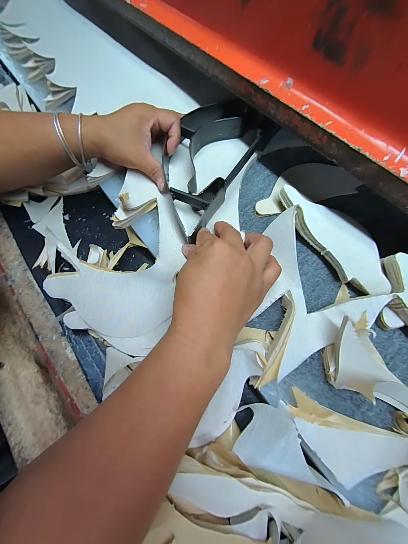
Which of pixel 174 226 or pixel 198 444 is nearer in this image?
pixel 198 444

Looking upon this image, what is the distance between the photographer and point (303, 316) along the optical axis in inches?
8.25

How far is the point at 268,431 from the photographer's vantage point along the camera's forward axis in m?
0.190

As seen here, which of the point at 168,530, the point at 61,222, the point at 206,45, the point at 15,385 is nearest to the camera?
the point at 168,530

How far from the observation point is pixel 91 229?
331mm

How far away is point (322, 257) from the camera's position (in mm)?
254

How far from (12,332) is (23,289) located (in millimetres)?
66

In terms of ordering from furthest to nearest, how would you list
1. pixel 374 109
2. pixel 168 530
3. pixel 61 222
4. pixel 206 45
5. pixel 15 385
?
pixel 61 222
pixel 206 45
pixel 15 385
pixel 374 109
pixel 168 530

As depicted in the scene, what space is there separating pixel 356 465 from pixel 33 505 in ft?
0.787

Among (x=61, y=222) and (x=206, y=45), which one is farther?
(x=61, y=222)

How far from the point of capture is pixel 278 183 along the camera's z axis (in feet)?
0.987

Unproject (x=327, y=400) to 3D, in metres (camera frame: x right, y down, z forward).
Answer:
(0.121, 0.126, 0.204)

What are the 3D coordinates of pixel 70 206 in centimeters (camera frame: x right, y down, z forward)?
(-22.0, -10.8, 34.7)

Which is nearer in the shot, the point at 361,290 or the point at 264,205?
the point at 361,290

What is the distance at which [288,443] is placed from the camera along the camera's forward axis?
0.174 m

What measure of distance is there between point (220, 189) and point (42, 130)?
22.5 cm

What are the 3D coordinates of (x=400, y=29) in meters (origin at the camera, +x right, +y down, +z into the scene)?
(0.141, -0.174, 0.152)

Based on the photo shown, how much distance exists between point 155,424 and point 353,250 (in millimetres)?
259

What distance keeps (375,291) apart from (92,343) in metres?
0.320

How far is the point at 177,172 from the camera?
11.99 inches

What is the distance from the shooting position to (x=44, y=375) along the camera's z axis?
22.7 centimetres

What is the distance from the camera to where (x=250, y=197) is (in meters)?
0.296

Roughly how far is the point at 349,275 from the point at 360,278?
0.012 m
